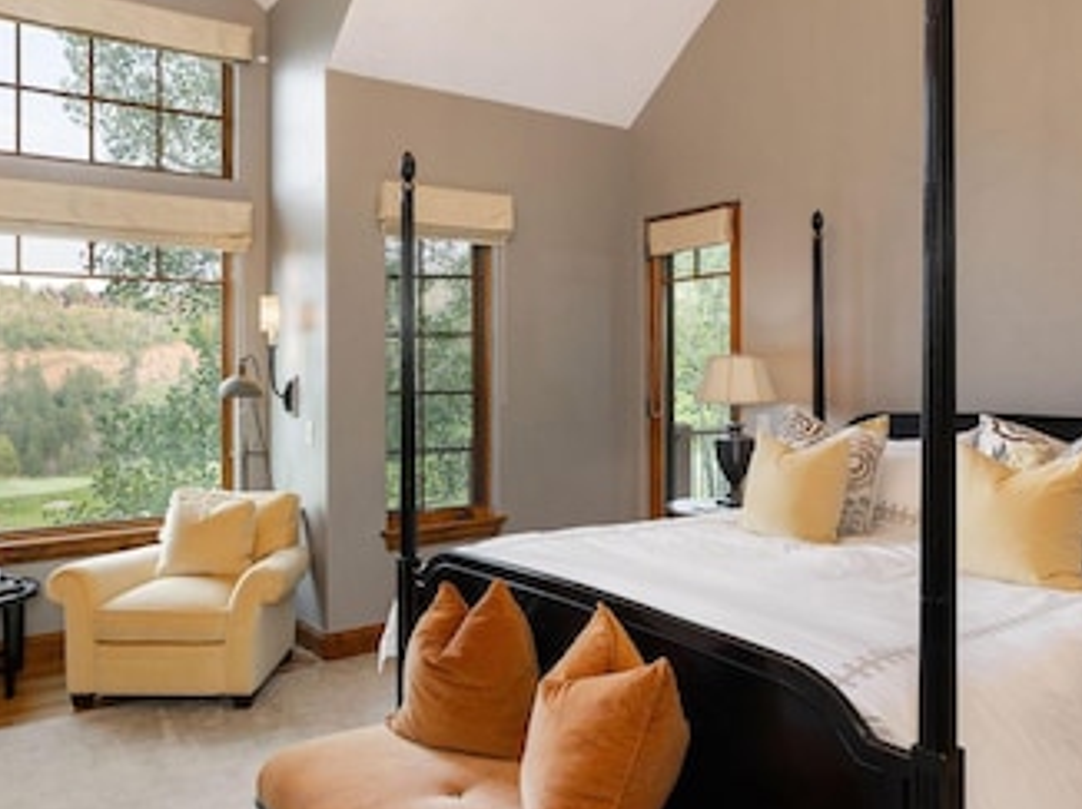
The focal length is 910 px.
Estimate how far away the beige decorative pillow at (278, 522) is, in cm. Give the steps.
Edges: (273, 492), (273, 554)
Physical size ≈ 29.2 cm
Size in the image = 554 − 492 = 62 px
Depth = focal length × physical size / size in the image = 910 × 29.2 / 62 = 428.6 cm
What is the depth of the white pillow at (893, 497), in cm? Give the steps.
Edges: (903, 439), (895, 541)
Physical size ≈ 37.7 cm
Size in the image = √((903 − 895)² + (541 − 439)²) = 102 px
Depth = focal length × physical size / size in the image = 910 × 37.7 / 102 = 336.3 cm
